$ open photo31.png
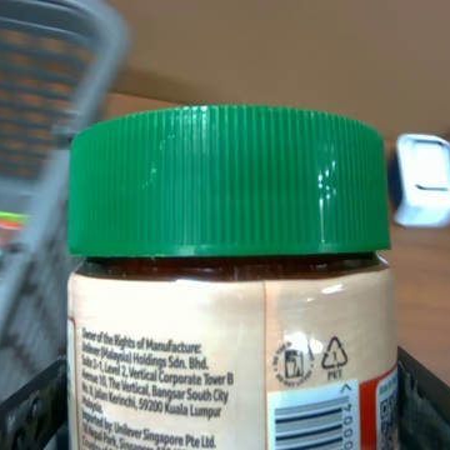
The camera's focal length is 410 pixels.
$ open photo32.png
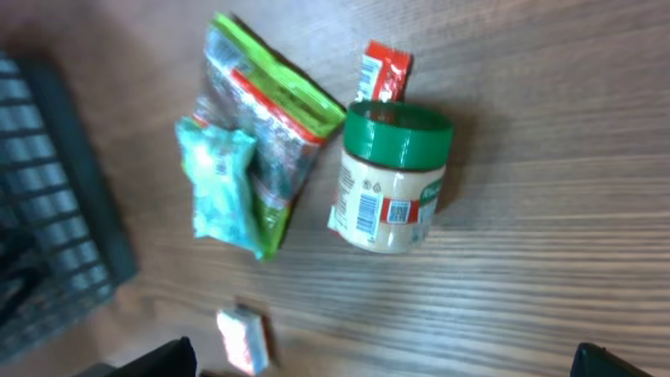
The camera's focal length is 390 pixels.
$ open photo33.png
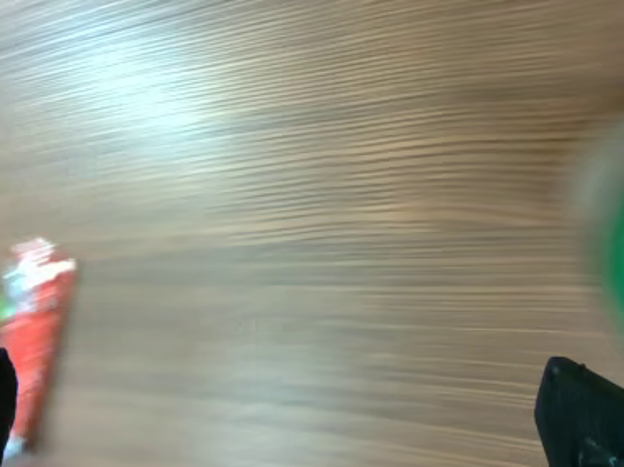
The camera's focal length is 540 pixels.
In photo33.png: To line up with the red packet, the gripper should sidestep left.
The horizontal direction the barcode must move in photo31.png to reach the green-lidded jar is left.
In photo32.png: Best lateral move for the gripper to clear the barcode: left.
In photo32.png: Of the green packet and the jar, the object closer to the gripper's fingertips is the jar.
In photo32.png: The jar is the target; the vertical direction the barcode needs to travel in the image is up.
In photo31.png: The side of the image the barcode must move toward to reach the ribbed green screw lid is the left.
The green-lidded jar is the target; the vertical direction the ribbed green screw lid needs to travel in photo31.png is down.
